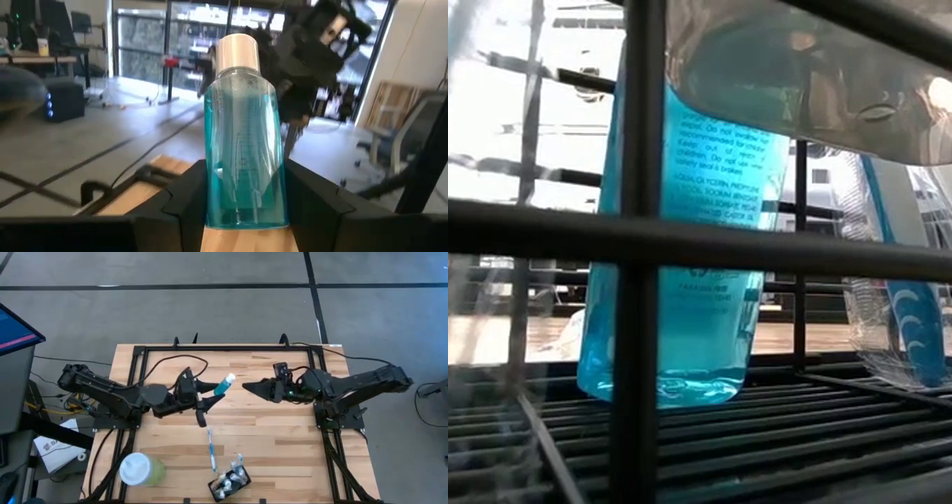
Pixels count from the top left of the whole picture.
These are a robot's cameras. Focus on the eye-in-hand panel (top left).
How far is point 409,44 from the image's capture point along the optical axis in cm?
385.6

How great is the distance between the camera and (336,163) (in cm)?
292.9

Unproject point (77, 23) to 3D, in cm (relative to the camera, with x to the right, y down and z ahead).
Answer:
(-252.3, -178.5, 381.8)

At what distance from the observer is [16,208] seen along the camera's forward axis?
1.636 meters

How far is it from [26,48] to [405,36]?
233.33 inches

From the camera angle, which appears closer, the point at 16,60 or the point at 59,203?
the point at 59,203

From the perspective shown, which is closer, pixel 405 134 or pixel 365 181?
pixel 405 134

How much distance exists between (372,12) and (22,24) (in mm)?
5437

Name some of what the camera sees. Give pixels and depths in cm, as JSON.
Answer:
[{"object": "bottle", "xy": [244, 168], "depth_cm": 9.1}]

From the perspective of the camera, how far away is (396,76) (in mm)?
4055

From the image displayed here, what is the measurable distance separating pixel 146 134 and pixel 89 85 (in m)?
2.197

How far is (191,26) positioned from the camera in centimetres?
463.6

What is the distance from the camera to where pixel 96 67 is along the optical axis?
14.818 feet

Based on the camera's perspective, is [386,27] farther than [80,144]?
Yes

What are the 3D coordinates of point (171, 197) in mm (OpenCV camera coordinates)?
(-16, 21, 67)

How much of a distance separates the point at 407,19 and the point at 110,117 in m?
5.199

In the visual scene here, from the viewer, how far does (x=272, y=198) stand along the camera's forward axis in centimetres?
8.9

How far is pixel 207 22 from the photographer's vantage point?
455.7 cm
